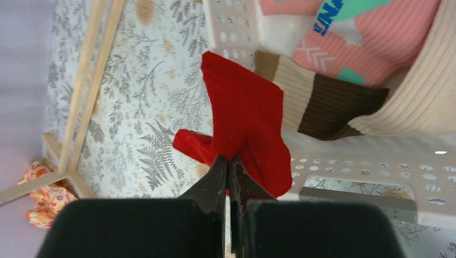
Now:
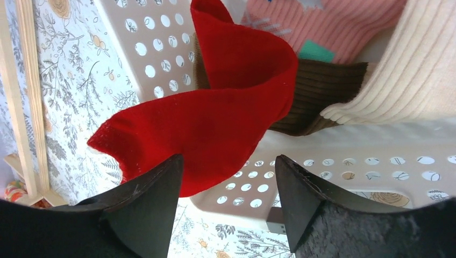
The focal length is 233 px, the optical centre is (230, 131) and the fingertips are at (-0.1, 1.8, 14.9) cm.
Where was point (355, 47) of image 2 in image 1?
[381, 76]
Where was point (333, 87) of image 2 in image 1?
[360, 104]
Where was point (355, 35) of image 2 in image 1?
[383, 68]
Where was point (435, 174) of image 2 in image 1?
[433, 176]
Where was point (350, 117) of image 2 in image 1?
[371, 128]
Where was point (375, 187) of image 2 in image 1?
[385, 181]
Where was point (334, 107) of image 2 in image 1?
[360, 118]
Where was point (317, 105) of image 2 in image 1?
[346, 117]
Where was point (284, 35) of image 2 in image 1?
[328, 61]
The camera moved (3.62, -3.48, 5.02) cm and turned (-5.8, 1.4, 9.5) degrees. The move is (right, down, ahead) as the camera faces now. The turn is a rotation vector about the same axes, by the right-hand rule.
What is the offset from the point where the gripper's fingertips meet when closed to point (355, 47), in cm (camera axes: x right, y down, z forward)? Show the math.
Match in image 1: (381, 76)
Lens distortion: small
With the camera's turn undone = (381, 76) rotated by (5.8, -1.4, -9.5) degrees = (365, 27)
Parallax in y = 27 − 47 = -20 px
Pixels from centre = 27 − 131 = -104 px
Depth = (focal length × move down − pixels from centre × move ahead) / parallax = (233 × (-3.48) − (-104) × 5.02) / (-20) = (-810.84 − (-522.08)) / (-20) = -288.76 / (-20) = 14.4 cm
Right of the camera = (x − centre x) × depth / focal length = (355 − 230) × 14.4 / 233 = 7.7 cm
Down from the camera = (y − centre y) × depth / focal length = (47 − 131) × 14.4 / 233 = -5.2 cm
From the fingertips = (right, down, depth) − fingertips = (7.7, -5.2, 14.4) − (-0.1, 1.8, 14.9) = (7.8, -7.0, -0.5) cm
Between the fingers? no
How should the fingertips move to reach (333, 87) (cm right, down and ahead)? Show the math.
Match in image 1: (360, 104)
Lens distortion: small
With the camera's turn undone = (360, 104) rotated by (5.8, -1.4, -9.5) degrees = (347, 59)
Parallax in y = 59 − 87 = -28 px
Pixels from centre = 59 − 131 = -72 px
Depth = (focal length × move down − pixels from centre × move ahead) / parallax = (233 × (-3.48) − (-72) × 5.02) / (-28) = (-810.84 − (-361.44)) / (-28) = -449.4 / (-28) = 16.1 cm
Right of the camera = (x − centre x) × depth / focal length = (333 − 230) × 16.1 / 233 = 7.1 cm
Down from the camera = (y − centre y) × depth / focal length = (87 − 131) × 16.1 / 233 = -3.0 cm
From the fingertips = (right, down, depth) − fingertips = (7.1, -3.0, 16.1) − (-0.1, 1.8, 14.9) = (7.2, -4.8, 1.2) cm
Between the fingers? no
